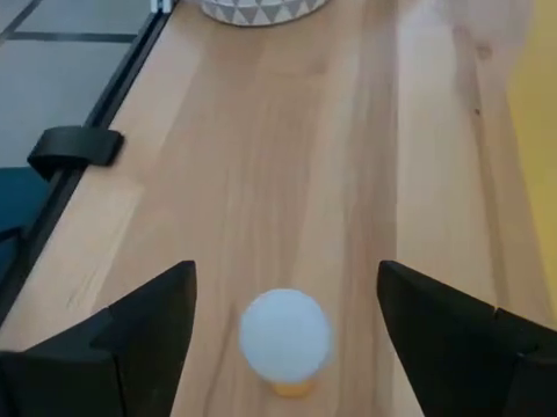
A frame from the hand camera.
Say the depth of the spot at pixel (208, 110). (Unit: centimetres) Roughly 24 centimetres.
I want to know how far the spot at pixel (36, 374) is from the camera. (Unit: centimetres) 4 centimetres, roughly.
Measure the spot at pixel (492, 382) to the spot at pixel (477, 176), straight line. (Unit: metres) My estimate is 0.16 metres.
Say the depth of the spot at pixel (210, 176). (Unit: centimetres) The spot at pixel (210, 176) sits about 21 centimetres away.
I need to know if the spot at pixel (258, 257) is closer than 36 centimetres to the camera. yes
